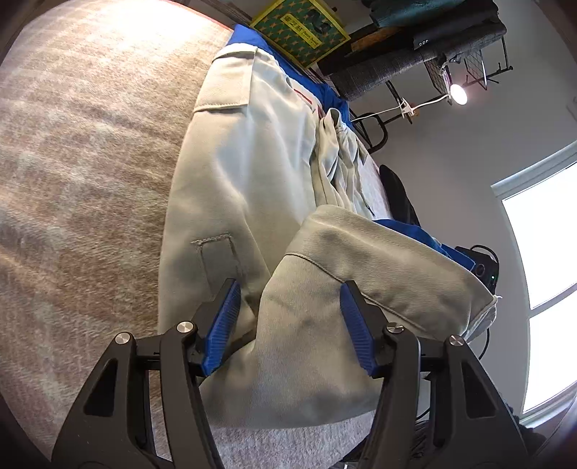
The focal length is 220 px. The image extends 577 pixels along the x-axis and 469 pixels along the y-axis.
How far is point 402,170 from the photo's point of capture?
1482 mm

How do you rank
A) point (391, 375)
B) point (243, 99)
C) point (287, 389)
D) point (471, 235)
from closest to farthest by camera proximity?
point (391, 375), point (287, 389), point (243, 99), point (471, 235)

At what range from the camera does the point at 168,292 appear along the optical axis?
9.5 centimetres

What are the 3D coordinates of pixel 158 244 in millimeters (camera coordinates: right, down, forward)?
(-76, 8, 112)

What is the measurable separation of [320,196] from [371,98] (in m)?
1.527

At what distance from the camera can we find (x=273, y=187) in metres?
0.156

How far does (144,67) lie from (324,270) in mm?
233

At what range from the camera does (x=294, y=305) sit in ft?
0.347

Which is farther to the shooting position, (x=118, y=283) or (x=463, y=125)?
(x=463, y=125)

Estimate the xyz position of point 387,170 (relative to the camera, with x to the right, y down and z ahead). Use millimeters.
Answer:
(309, -190, 638)

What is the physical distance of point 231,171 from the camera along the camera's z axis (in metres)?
0.130

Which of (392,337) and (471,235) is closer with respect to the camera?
(392,337)

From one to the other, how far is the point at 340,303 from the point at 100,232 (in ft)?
0.446

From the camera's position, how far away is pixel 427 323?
0.321 ft

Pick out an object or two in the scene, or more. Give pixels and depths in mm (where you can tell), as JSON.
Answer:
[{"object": "clothes rack", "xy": [426, 47]}, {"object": "dark cloth", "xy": [398, 194], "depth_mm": 586}, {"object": "plaid blanket", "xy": [83, 152]}, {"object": "beige pants", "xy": [375, 267], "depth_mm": 114}, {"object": "window", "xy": [541, 231]}]

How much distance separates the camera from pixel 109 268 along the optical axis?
0.085m

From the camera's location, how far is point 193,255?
0.102 metres

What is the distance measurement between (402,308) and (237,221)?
10.1 cm
